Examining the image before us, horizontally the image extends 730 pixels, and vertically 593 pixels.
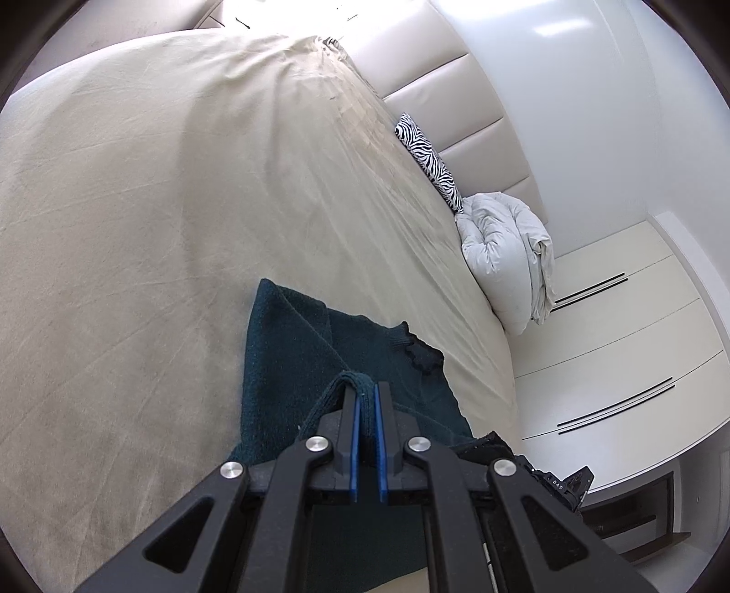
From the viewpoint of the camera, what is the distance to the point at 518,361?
2005 millimetres

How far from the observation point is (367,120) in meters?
0.818

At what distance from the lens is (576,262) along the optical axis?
1.991 metres

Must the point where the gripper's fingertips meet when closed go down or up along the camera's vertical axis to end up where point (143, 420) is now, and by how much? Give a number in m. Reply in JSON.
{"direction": "down", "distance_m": 0.021}

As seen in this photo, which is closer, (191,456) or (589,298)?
(191,456)

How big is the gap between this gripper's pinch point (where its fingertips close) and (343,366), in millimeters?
125

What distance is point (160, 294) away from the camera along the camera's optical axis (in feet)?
0.448

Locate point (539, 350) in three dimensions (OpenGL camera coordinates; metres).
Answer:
(1.393, -0.280, -1.920)

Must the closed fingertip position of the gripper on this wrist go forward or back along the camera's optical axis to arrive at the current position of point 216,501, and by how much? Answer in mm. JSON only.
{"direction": "back", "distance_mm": 81}

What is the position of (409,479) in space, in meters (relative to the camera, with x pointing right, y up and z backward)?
(0.012, -0.045, -0.067)

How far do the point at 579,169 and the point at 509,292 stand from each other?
1.390 m

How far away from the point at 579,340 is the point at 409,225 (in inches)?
75.69

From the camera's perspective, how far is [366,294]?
354 millimetres

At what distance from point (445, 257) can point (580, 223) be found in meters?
1.952

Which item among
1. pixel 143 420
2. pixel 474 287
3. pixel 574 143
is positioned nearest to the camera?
pixel 143 420

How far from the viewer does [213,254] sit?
7.10 inches

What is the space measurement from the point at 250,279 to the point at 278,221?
0.270 ft

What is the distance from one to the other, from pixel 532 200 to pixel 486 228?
32.90 inches

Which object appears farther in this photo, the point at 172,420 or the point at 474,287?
the point at 474,287

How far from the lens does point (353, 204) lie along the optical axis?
1.377ft

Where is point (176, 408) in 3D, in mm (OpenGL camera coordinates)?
(-107, -52, -125)

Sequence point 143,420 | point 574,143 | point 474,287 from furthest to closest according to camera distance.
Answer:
point 574,143 > point 474,287 > point 143,420

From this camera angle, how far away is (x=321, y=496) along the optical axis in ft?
0.206

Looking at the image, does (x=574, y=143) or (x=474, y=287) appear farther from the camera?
(x=574, y=143)

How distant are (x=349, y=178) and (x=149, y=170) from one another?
1.163 feet

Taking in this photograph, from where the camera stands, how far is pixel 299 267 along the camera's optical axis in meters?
0.262

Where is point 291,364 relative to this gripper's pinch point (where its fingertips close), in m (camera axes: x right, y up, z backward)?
(-0.056, -0.003, -0.073)
